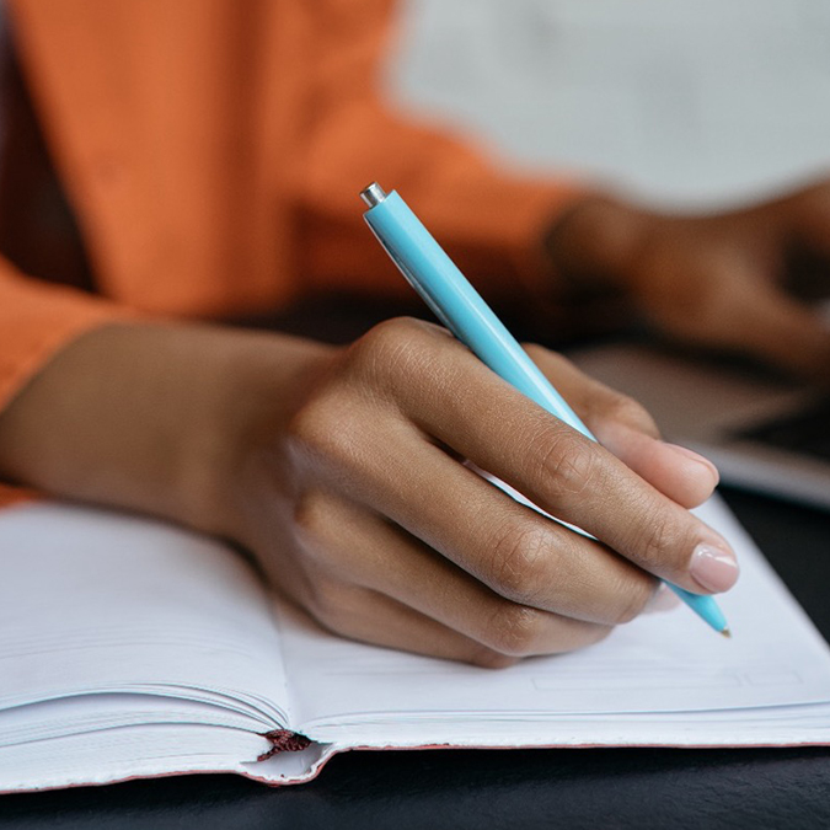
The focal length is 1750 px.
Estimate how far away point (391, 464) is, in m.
0.387
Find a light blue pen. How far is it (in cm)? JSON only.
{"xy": [481, 328], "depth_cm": 38.9}
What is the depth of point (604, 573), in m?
0.383
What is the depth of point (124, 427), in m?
0.480
